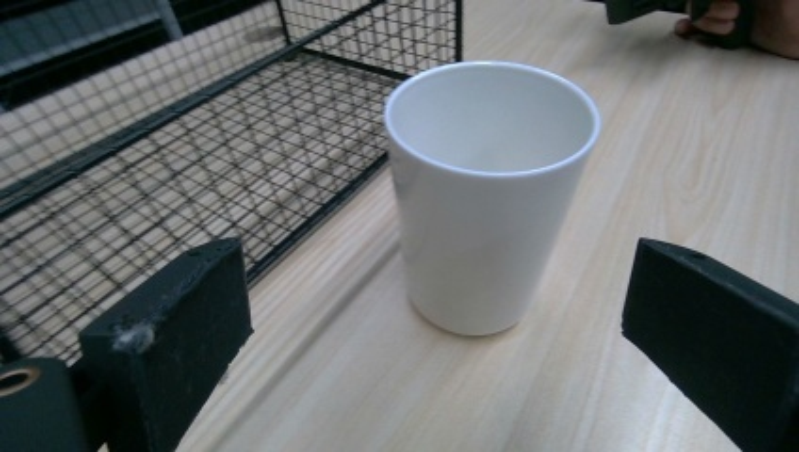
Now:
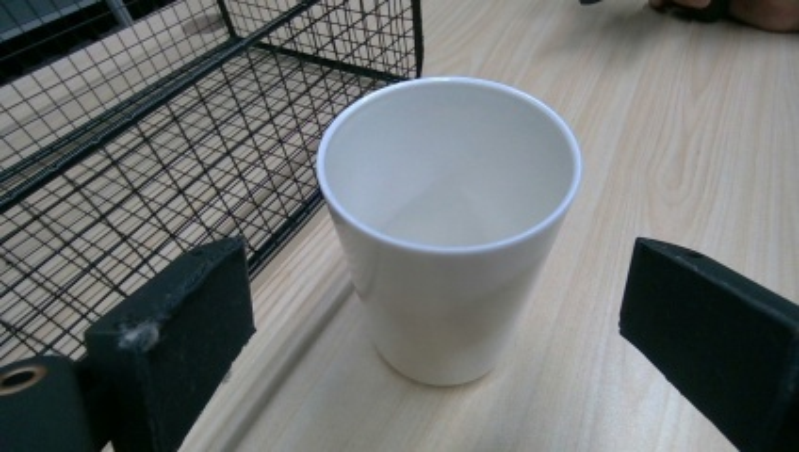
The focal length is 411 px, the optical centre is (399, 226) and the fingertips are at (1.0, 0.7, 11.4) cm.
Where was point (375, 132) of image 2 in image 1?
[423, 104]
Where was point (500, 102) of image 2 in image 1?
[533, 83]
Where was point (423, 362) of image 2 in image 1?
[454, 306]
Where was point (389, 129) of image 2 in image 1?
[434, 103]
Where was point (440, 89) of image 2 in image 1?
[481, 71]
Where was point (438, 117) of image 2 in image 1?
[478, 97]
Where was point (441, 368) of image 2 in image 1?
[468, 317]
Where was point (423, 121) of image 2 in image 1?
[464, 99]
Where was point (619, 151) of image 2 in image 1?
[639, 155]
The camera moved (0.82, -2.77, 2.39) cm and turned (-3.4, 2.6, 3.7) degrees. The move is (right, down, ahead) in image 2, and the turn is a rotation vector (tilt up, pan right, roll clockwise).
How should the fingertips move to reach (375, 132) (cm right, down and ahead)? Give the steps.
In image 1: (423, 104)
Lens distortion: small
Corrected for the turn = (423, 104) rotated by (3.4, -2.6, -3.7) degrees = (396, 76)
Shift in y = 76 − 132 = -56 px
Pixels from centre = 76 − 226 = -150 px
Depth = (focal length × move down − pixels from centre × move ahead) ÷ shift = (411 × (-2.77) − (-150) × 2.39) ÷ (-56) = (-1138.47 − (-358.5)) ÷ (-56) = -779.97 ÷ (-56) = 13.9 cm
Right of the camera = (x − centre x) × depth ÷ focal length = (375 − 399) × 13.9 ÷ 411 = -0.8 cm
Down from the camera = (y − centre y) × depth ÷ focal length = (132 − 226) × 13.9 ÷ 411 = -3.2 cm
From the fingertips = (right, down, depth) − fingertips = (-0.8, -3.2, 13.9) − (1.0, 0.7, 11.4) = (-1.8, -3.9, 2.5) cm
If I closed now, would that point be between the fingertips? no
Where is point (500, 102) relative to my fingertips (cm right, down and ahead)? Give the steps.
In image 1: (533, 83)
Lens distortion: small
Corrected for the turn = (533, 83) rotated by (3.4, -2.6, -3.7) degrees = (505, 49)
Shift in y = 49 − 102 = -53 px
Pixels from centre = 49 − 226 = -177 px
Depth = (focal length × move down − pixels from centre × move ahead) ÷ shift = (411 × (-2.77) − (-177) × 2.39) ÷ (-53) = (-1138.47 − (-423.03)) ÷ (-53) = -715.44 ÷ (-53) = 13.5 cm
Right of the camera = (x − centre x) × depth ÷ focal length = (500 − 399) × 13.5 ÷ 411 = 3.3 cm
Down from the camera = (y − centre y) × depth ÷ focal length = (102 − 226) × 13.5 ÷ 411 = -4.1 cm
From the fingertips = (right, down, depth) − fingertips = (3.3, -4.1, 13.5) − (1.0, 0.7, 11.4) = (2.3, -4.8, 2.1) cm
If I closed now, would that point be between the fingertips? no
